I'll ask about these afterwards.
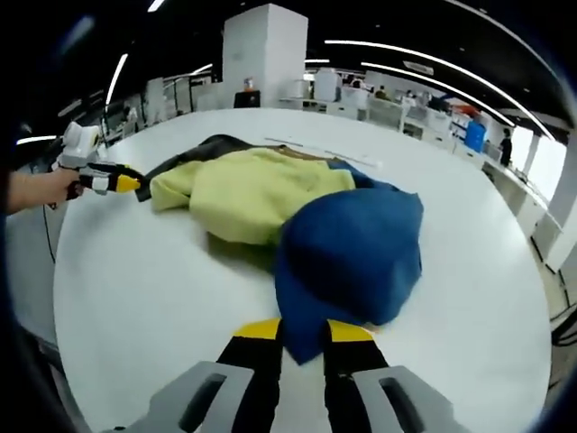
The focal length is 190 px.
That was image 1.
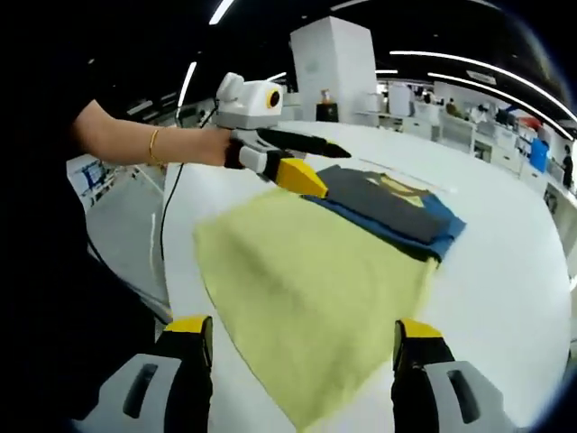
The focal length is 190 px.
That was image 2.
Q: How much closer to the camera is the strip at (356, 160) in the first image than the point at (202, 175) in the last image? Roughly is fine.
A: 0.28 meters
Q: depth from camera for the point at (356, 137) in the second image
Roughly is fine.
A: 0.75 meters
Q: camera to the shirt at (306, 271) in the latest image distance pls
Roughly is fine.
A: 0.23 meters
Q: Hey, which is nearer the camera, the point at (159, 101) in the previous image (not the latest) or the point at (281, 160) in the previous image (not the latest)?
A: The point at (281, 160) in the previous image (not the latest)
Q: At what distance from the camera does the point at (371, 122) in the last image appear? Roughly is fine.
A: 2.60 meters
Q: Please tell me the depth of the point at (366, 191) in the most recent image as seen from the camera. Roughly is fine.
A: 0.35 meters
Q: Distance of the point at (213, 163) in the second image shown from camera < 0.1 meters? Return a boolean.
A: False
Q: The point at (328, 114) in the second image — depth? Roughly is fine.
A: 2.26 meters
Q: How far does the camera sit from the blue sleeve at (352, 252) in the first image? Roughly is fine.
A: 0.11 meters
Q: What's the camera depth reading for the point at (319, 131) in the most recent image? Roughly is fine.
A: 0.94 meters
